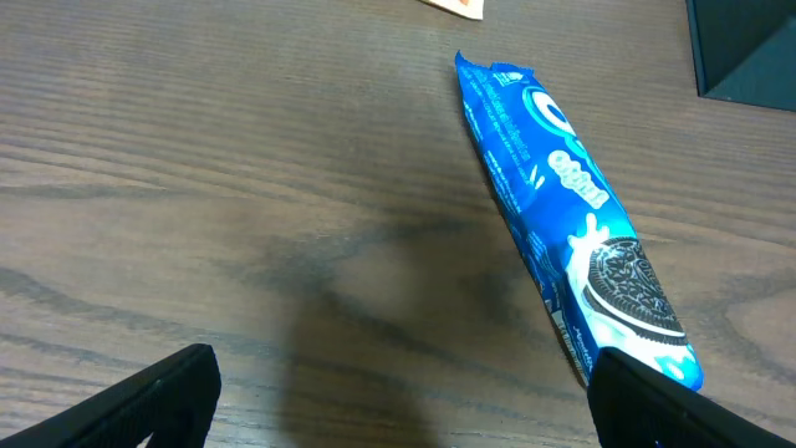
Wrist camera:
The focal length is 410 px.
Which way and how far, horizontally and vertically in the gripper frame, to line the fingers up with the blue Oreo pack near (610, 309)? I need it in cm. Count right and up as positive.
+8.2, -2.6

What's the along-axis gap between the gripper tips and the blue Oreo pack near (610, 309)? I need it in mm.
55

